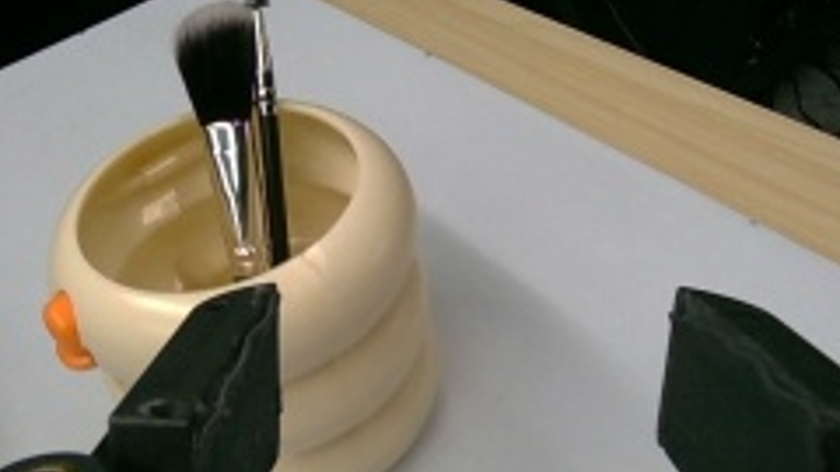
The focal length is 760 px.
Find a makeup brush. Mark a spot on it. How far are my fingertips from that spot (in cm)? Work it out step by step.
Where the fingertips would meet: pixel (458, 327), depth ≈ 11.2 cm
Makeup brush: pixel (215, 29), depth ≈ 21.1 cm
Ahead = object depth - fingertip depth = 21.1 - 11.2 = 9.9 cm
Right of the fingertips ≈ -6.0 cm
Down from the fingertips ≈ -7.7 cm
Straight-line distance = sqrt(ahead^2 + right^2 + down^2) = sqrt(9.9^2 + (-6.0)^2 + (-7.7)^2) = 13.9 cm
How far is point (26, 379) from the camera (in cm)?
30.1
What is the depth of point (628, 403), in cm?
25.6
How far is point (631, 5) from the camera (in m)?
1.340
